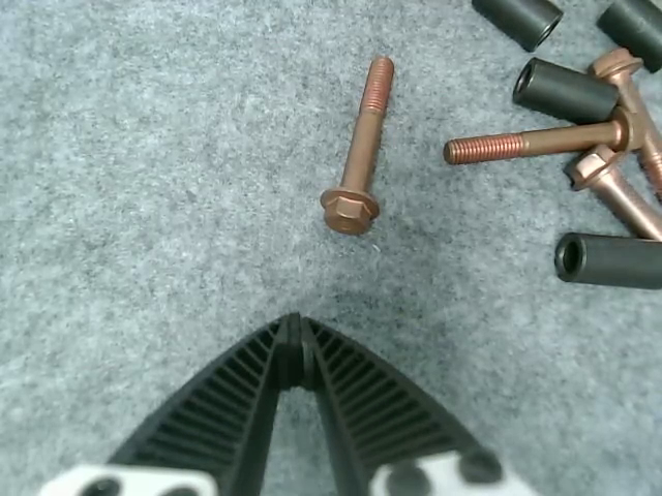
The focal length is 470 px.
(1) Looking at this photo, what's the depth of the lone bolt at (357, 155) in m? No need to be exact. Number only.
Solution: 0.17
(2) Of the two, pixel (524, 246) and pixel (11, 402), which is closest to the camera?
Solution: pixel (11, 402)
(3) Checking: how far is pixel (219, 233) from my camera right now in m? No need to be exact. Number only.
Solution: 0.17
